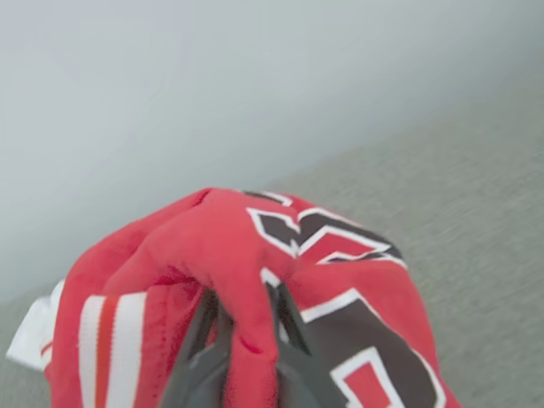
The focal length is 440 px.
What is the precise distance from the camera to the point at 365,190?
1.012 ft

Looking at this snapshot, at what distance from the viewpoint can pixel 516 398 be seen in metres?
0.196

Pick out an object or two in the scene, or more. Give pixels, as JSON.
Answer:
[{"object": "garment", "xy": [217, 247]}]

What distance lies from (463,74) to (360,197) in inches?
8.20

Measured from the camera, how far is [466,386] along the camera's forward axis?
0.205 meters

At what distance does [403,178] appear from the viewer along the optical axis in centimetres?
30.7

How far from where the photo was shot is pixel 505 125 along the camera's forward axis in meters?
0.313

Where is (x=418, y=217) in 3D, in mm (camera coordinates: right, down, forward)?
(93, 9, 284)

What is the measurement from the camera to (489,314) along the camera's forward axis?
227 millimetres

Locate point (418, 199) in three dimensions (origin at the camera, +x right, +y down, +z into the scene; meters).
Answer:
(0.096, -0.003, 0.294)

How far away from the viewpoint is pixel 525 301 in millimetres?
227

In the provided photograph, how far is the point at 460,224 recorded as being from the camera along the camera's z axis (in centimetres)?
27.2
